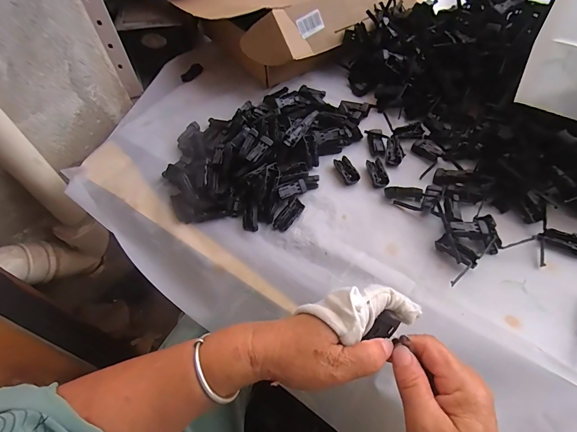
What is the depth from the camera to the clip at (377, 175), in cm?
47.2
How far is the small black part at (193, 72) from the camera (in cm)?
63.8
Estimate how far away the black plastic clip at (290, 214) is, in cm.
43.7
